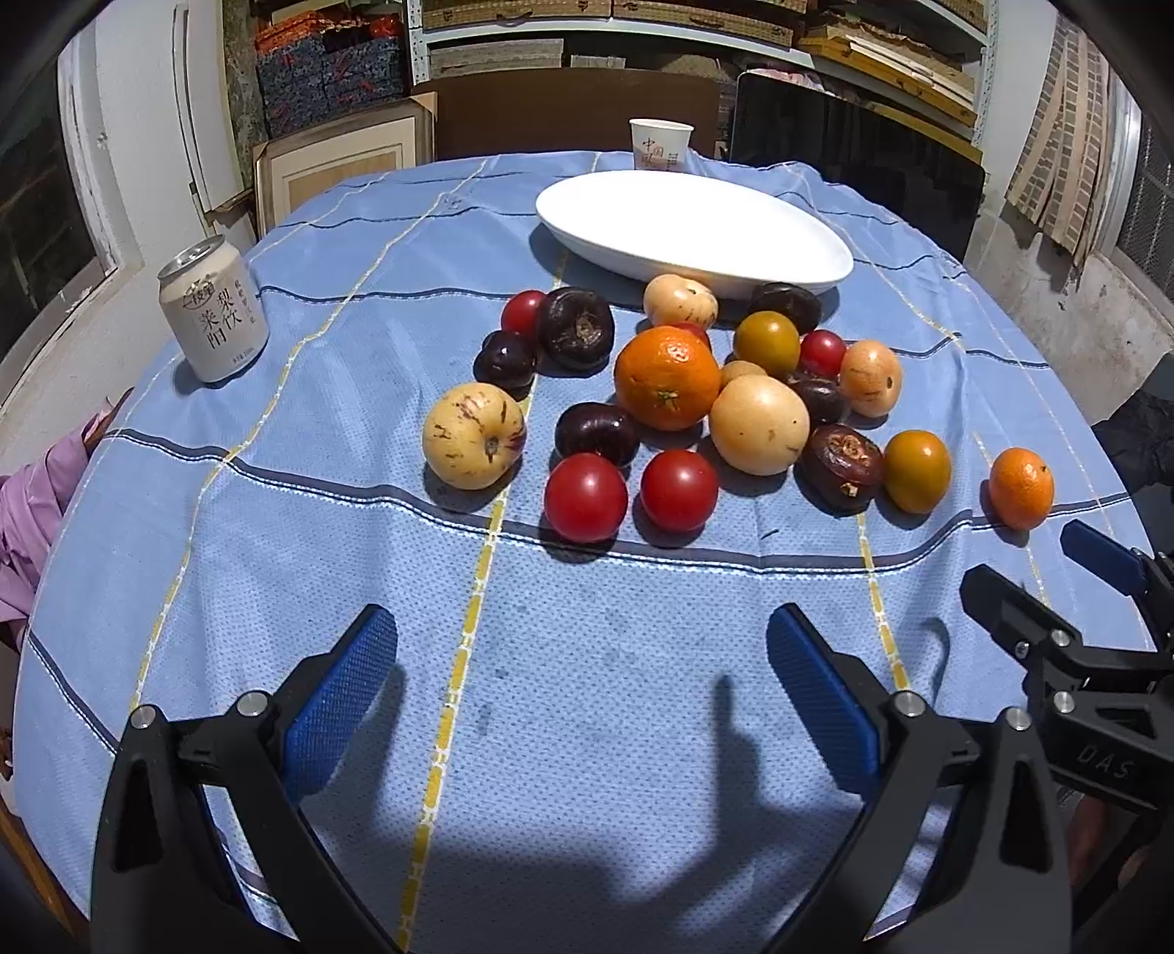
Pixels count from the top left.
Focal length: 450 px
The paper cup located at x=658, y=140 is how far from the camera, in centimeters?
38.6 cm
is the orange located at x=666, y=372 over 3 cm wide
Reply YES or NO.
YES
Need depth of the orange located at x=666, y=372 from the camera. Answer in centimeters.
17.4 cm
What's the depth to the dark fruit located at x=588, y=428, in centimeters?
17.1 cm
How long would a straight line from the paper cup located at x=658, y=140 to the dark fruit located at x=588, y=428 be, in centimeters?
42.5 cm
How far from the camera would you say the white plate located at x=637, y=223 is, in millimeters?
347 mm
